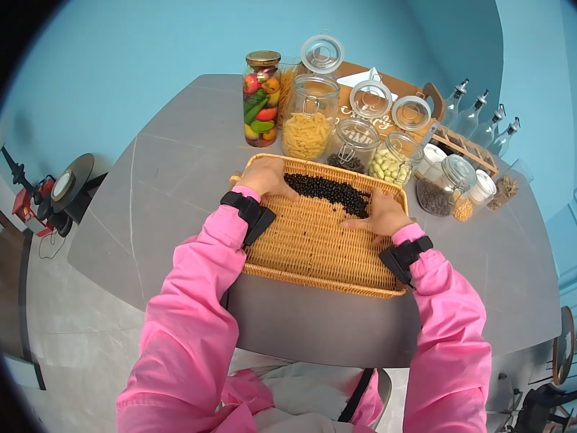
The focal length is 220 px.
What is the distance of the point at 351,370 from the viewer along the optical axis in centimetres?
45.0

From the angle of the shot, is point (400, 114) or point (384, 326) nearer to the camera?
point (384, 326)

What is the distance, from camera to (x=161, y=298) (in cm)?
24.3

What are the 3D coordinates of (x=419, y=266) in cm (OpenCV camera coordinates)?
(18.6, 7.1, 27.0)

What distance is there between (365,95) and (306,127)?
0.156 meters

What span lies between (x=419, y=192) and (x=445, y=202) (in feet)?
0.274

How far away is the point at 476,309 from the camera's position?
20.0cm

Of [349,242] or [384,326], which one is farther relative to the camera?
[349,242]

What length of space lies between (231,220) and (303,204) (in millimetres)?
195

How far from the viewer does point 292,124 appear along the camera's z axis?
0.474 m

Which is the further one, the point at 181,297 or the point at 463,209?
the point at 463,209

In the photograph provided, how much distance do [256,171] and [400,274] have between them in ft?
0.964

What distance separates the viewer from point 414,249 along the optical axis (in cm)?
27.5

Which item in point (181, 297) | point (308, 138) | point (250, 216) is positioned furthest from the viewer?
point (308, 138)

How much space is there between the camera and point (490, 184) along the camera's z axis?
0.477 meters

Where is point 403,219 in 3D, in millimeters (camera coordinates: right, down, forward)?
(178, 3, 312)

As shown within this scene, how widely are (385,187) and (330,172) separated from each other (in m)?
0.127

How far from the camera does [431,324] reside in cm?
22.9

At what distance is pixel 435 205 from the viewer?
47.8cm

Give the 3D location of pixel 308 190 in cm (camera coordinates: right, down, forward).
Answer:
(4.2, -5.6, 46.5)

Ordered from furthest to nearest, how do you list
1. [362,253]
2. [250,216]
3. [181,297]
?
[362,253] > [250,216] > [181,297]

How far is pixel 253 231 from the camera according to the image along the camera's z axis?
0.352 metres

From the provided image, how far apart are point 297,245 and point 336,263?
8.0cm
